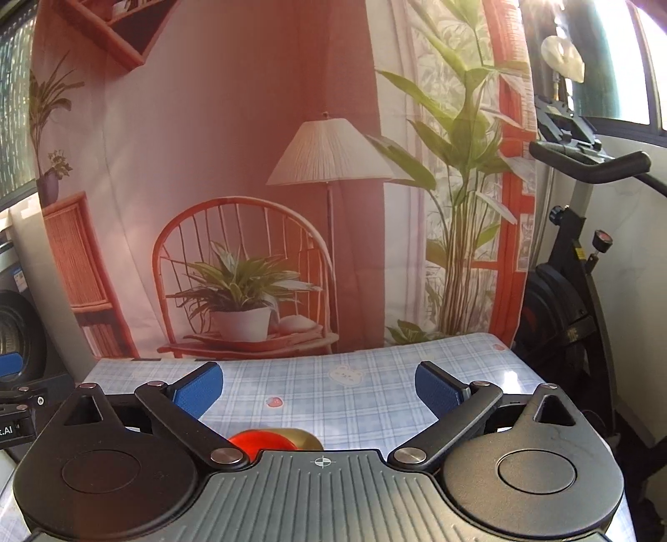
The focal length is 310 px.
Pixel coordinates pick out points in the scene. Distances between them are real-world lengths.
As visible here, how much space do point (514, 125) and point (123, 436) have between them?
2.586ft

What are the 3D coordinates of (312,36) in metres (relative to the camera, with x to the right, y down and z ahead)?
(-0.013, -0.487, 0.451)

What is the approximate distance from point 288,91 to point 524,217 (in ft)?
1.97

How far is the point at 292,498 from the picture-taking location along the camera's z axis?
46 mm

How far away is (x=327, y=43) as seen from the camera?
1.505 ft

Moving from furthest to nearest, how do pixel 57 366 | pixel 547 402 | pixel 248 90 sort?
pixel 57 366 > pixel 248 90 > pixel 547 402

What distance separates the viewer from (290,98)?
0.51 metres

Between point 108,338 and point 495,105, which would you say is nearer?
point 495,105

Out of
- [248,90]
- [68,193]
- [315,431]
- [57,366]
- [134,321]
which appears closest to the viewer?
[315,431]

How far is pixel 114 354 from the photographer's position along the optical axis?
0.75m

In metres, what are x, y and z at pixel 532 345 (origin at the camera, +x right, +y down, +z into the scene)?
(0.656, 0.166, 0.789)

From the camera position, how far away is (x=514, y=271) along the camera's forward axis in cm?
67.8

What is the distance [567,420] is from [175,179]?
0.68m

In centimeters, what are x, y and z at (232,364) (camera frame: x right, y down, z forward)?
(-18.5, 15.6, 63.7)

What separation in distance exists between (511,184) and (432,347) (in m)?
0.42

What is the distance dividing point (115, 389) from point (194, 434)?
66.9 centimetres

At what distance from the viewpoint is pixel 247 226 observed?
62.0cm

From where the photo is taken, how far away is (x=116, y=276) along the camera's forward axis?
65.4 cm

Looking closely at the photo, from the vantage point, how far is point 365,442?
0.42 m

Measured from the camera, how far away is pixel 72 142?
1.636 ft

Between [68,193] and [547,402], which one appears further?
[68,193]

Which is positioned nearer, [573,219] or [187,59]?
[187,59]

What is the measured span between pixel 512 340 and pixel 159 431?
36.43 inches
